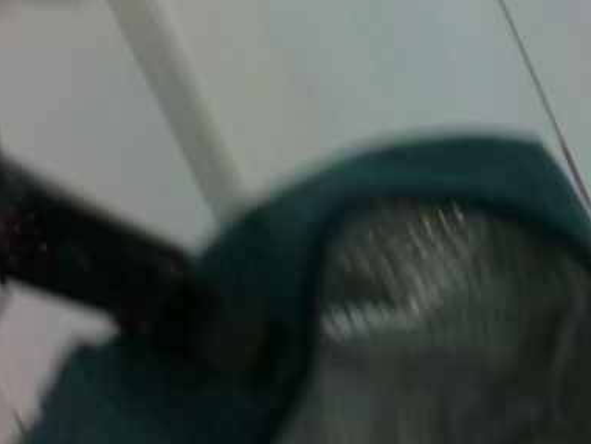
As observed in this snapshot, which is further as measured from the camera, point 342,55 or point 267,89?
point 267,89

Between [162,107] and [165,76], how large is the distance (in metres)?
0.046

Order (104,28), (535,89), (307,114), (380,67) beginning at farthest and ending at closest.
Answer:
(104,28), (307,114), (380,67), (535,89)

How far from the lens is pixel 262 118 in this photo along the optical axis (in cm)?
110.3

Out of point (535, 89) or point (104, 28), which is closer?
point (535, 89)

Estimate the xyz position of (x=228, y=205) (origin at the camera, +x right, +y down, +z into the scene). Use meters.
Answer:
(-0.099, -0.024, 1.411)

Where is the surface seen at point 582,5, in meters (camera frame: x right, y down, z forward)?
(0.168, -0.127, 0.536)

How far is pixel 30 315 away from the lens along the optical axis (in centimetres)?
139.1

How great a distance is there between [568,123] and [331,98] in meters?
0.347

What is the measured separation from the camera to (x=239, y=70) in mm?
1098

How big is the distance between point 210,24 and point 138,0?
11.10 inches

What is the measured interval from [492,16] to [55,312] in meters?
0.946

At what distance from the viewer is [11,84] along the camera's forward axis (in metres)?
1.362

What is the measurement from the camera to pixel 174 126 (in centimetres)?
138.8

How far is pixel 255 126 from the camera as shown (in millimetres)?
1139

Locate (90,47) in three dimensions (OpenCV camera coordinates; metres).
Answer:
(-0.291, -0.250, 1.368)

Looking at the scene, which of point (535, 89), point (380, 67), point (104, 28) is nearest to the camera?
point (535, 89)

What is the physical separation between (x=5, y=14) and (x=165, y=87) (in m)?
0.236

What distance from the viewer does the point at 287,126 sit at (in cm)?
104.7

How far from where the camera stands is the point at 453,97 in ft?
2.332

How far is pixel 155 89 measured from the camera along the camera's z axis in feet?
4.557

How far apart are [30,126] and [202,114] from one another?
0.820 ft
